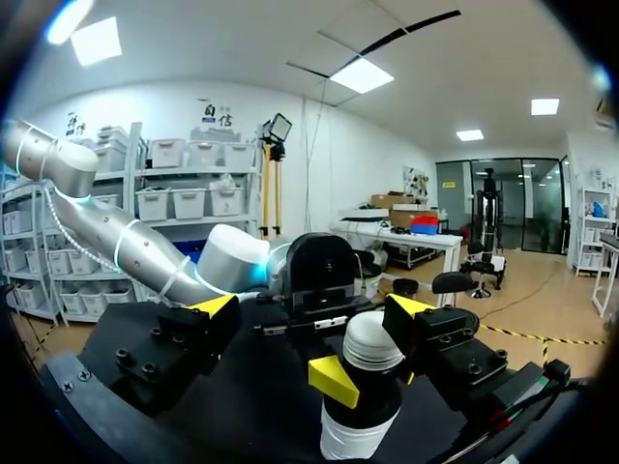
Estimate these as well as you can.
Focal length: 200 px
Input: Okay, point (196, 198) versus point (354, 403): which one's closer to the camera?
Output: point (354, 403)
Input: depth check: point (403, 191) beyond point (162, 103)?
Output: yes
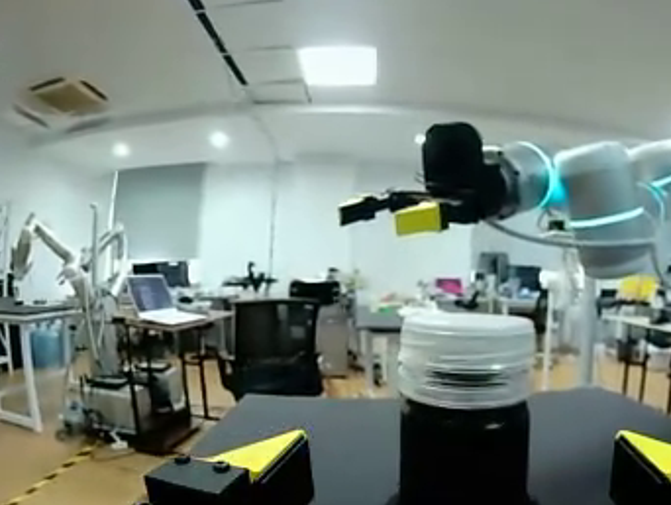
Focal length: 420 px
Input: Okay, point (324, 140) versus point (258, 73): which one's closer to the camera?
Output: point (258, 73)
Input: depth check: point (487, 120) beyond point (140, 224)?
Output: no
